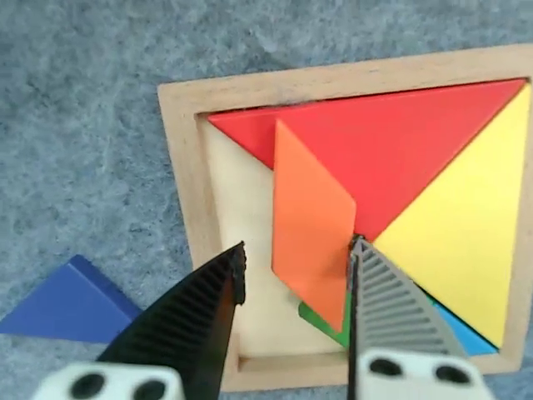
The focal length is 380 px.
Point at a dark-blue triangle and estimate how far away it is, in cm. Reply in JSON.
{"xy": [72, 300], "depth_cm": 14.0}
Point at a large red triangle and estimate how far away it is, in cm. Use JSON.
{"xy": [400, 142], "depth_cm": 11.8}
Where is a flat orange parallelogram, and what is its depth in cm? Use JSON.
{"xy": [312, 217], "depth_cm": 12.1}
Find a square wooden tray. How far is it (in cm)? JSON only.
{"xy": [179, 167], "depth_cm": 12.3}
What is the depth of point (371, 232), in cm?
12.8
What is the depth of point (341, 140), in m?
0.118
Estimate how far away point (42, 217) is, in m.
0.140
